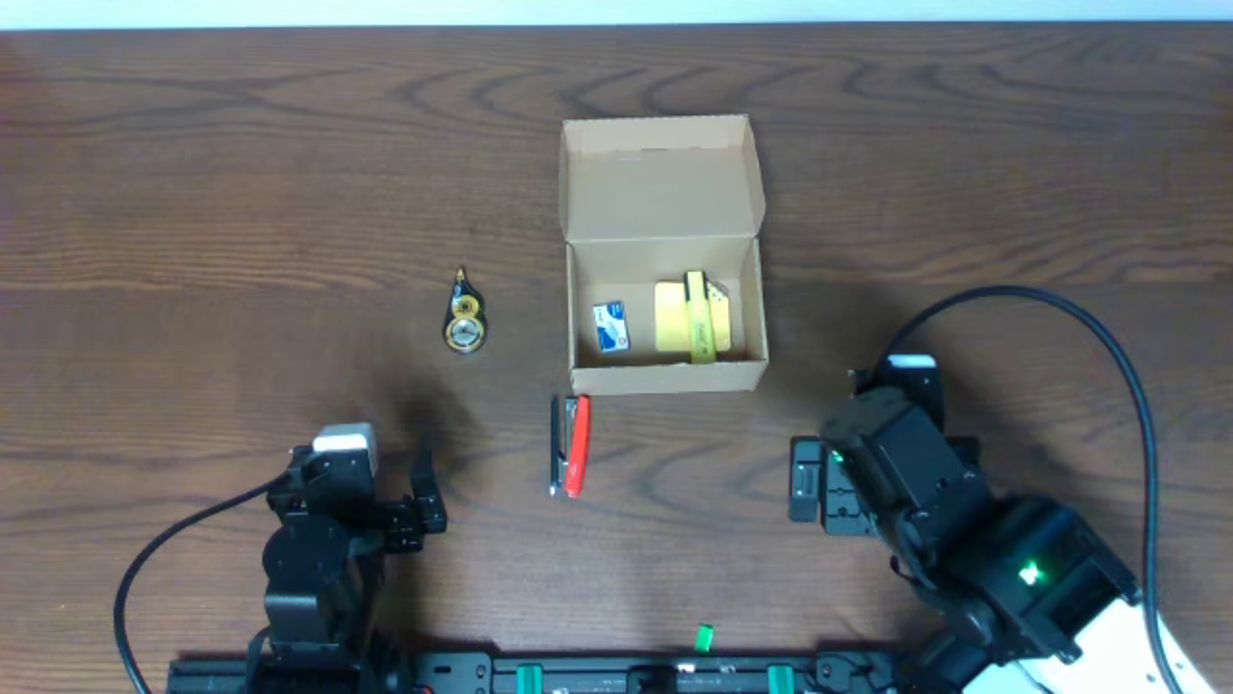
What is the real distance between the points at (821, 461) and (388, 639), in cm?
37.3
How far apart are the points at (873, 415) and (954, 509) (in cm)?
7.0
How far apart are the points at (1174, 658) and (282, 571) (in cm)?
52.5
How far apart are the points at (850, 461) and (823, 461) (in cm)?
12.5
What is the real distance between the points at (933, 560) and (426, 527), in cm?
42.9
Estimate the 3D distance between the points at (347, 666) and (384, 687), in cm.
8.3
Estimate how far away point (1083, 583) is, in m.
0.457
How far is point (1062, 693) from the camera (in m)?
0.472
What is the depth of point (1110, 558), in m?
0.461
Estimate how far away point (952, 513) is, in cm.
51.1
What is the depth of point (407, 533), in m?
0.729
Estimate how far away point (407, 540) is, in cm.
73.7
